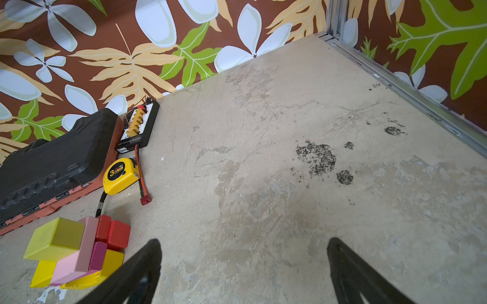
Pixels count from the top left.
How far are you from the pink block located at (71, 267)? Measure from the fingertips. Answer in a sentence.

The pink block located at (71, 267) sits 215 mm from the gripper's fingertips.

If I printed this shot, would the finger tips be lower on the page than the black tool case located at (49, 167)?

Yes.

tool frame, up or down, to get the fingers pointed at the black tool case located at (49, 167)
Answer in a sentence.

For pointing at the black tool case located at (49, 167), the required vertical shift in gripper coordinates is down.

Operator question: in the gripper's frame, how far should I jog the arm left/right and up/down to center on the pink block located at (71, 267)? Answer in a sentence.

The alignment correction needed for the pink block located at (71, 267) in the tool frame is 183 mm left and 100 mm down.

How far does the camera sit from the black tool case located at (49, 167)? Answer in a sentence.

Along the camera's viewing axis, the black tool case located at (49, 167) is 316 mm out.

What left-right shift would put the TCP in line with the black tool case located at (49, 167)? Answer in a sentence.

The off-center distance of the black tool case located at (49, 167) from the gripper centerline is 355 mm left.

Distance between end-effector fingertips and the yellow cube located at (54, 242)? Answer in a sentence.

Distance from the claw tips to the yellow cube located at (54, 242) is estimated at 211 mm.

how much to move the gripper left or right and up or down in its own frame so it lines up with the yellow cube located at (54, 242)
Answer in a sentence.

The alignment correction needed for the yellow cube located at (54, 242) in the gripper frame is 191 mm left and 69 mm down.

